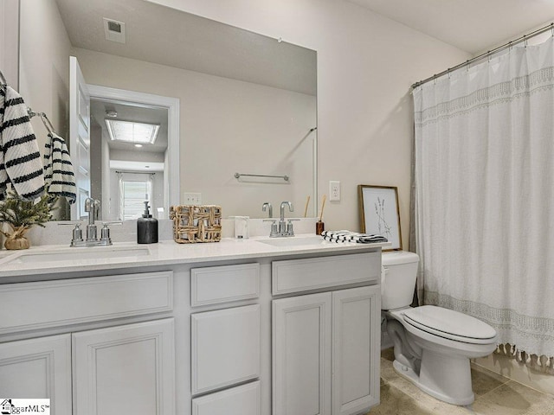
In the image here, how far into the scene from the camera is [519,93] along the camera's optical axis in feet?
5.61

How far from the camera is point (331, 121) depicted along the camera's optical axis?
199cm

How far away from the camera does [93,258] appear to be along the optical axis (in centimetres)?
124

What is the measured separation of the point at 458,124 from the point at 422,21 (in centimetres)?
90

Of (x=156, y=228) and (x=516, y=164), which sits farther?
(x=516, y=164)

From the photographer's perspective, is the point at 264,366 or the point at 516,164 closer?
the point at 264,366

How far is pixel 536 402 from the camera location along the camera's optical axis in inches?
63.7

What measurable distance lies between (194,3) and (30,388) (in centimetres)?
178

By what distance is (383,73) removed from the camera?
2223mm

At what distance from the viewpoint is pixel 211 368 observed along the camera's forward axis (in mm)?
1105

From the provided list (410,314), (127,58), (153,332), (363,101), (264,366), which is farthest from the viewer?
(363,101)

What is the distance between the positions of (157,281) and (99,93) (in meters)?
1.00

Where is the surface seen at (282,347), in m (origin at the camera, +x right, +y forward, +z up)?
(0.02, 1.23, -0.57)

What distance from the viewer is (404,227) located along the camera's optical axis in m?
2.34

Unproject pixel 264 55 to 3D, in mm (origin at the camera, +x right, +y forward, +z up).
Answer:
(-75, 1802, 909)

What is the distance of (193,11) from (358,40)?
115 centimetres

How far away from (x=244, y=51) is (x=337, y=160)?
0.88m

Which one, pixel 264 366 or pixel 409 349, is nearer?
pixel 264 366

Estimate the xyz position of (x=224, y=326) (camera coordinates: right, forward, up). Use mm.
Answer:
(-196, 1124, -444)

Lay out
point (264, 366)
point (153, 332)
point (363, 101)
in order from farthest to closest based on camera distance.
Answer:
point (363, 101) → point (264, 366) → point (153, 332)

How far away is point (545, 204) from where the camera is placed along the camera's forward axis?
1613 millimetres

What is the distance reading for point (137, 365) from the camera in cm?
99

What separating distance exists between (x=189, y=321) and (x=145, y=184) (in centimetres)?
76
